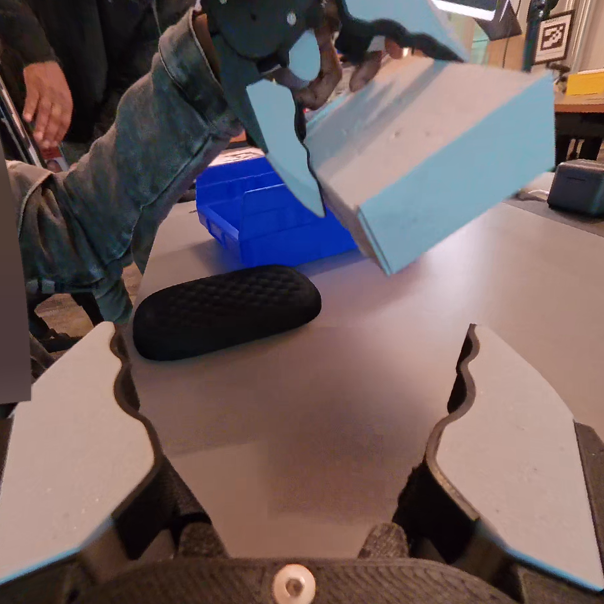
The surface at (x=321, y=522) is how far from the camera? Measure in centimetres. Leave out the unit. 17.9
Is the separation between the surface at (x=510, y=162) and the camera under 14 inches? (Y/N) Y
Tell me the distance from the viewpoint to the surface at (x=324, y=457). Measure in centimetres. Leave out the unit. 21.4
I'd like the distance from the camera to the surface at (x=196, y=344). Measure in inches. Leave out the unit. 12.4
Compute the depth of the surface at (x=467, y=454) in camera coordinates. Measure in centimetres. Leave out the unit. 7.2
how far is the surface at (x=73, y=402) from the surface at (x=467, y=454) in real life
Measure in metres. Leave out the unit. 0.087
